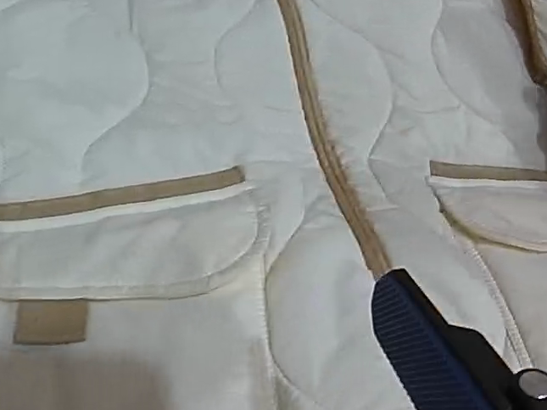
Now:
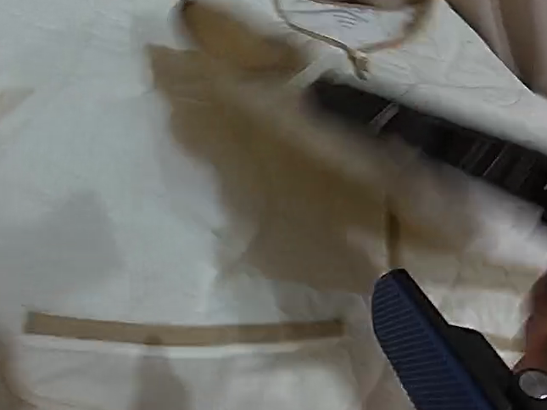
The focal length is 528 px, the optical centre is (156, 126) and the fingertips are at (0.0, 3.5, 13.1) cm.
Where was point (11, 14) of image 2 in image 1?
out of view
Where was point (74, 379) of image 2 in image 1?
out of view
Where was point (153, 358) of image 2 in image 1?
[22, 232]
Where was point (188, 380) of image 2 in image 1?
[58, 248]
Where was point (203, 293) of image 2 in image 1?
[78, 163]
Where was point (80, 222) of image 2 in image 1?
out of view
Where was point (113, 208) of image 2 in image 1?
out of view
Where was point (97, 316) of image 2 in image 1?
out of view
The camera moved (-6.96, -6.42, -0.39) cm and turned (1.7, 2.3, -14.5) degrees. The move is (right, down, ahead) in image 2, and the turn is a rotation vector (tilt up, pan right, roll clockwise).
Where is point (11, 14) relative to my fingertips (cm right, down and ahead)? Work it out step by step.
In image 1: out of view, so can't triangulate
Estimated depth ≈ 29.9 cm
Right of the camera ≈ -8.6 cm
Down from the camera ≈ -6.6 cm
Offset = (right, down, depth) − fingertips = (-8.6, -6.6, 29.9) − (0.0, 3.5, 13.1) = (-8.6, -10.1, 16.8) cm
Is that point where the fingertips would close? no
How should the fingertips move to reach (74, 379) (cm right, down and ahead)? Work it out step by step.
In image 1: out of view, so can't triangulate
Estimated depth ≈ 18.3 cm
Right of the camera ≈ -3.2 cm
Down from the camera ≈ 9.6 cm
Offset = (right, down, depth) − fingertips = (-3.2, 9.6, 18.3) − (0.0, 3.5, 13.1) = (-3.2, 6.1, 5.2) cm
Is that point where the fingertips would close? no
